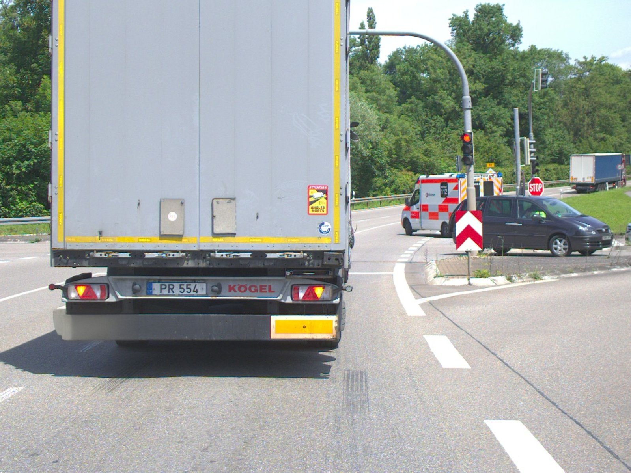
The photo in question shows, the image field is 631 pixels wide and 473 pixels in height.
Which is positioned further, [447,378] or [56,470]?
[447,378]

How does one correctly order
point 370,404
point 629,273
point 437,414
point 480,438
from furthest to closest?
point 629,273, point 370,404, point 437,414, point 480,438

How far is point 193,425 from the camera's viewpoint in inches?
371

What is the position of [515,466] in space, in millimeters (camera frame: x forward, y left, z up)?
(8005, -1178, -1347)

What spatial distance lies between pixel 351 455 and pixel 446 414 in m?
1.66

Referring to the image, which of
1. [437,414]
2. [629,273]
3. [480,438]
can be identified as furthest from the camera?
[629,273]

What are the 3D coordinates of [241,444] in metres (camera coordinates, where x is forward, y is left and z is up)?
(8.57, 0.47, -1.31)

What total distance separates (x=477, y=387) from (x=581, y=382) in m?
1.03

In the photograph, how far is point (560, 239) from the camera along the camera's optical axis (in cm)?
3783

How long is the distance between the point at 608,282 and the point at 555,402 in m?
15.6

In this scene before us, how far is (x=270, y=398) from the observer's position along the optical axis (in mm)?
10925

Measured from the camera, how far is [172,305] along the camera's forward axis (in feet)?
40.9

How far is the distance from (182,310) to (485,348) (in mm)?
3595

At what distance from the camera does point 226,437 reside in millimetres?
8875

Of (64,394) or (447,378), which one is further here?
(447,378)

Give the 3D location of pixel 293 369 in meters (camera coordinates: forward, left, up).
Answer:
(11.75, 0.19, -1.15)

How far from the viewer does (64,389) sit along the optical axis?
1111 cm

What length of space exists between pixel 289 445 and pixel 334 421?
107cm

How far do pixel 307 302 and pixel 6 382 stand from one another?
3616 millimetres

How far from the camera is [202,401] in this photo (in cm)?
1056

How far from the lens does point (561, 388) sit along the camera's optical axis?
446 inches

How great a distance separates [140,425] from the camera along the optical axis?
9397 mm

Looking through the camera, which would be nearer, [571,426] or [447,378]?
[571,426]
